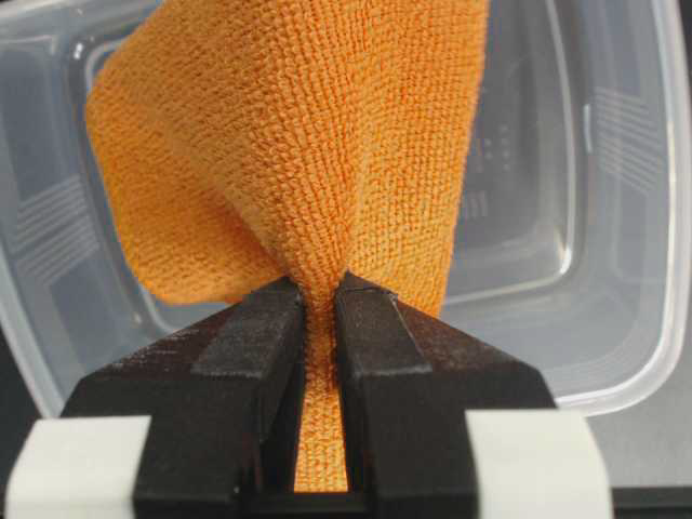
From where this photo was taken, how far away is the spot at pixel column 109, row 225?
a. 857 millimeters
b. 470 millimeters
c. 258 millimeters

c

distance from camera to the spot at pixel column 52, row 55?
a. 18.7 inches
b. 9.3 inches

b

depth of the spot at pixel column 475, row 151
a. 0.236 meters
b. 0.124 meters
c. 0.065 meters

a

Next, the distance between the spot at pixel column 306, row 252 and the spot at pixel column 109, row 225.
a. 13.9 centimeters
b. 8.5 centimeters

a

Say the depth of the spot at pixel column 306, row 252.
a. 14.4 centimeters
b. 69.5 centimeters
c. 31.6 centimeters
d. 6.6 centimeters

a

